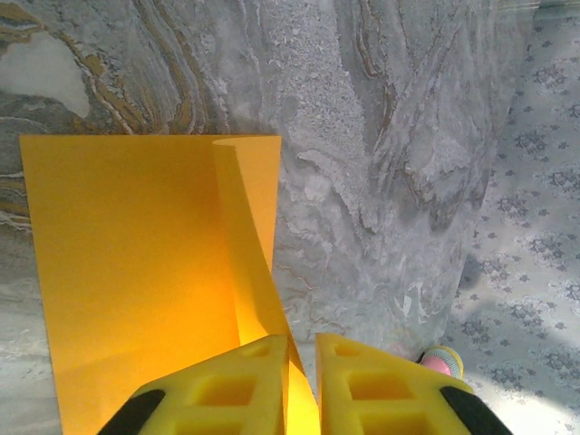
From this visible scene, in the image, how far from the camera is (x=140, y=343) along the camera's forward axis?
12.8cm

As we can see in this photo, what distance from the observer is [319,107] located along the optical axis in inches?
7.19

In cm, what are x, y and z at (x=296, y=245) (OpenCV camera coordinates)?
(0.1, 1.5, 19.7)

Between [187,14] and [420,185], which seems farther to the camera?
[420,185]

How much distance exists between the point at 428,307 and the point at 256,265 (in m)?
0.388

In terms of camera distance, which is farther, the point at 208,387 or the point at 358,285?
the point at 358,285

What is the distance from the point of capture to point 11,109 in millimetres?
88

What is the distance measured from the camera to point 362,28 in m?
0.196

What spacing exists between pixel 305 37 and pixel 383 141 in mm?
107

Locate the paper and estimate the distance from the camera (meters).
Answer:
[137, 263], 0.120 meters

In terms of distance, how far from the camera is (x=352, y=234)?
244mm

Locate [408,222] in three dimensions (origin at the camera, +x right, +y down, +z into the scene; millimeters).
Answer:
(103, 4, 322)

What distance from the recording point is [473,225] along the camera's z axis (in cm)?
53.9

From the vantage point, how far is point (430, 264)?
16.13 inches

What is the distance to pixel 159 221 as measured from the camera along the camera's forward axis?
0.122m

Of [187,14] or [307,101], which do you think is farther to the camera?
[307,101]

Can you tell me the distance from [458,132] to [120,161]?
0.355 metres

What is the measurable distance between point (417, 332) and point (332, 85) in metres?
0.353
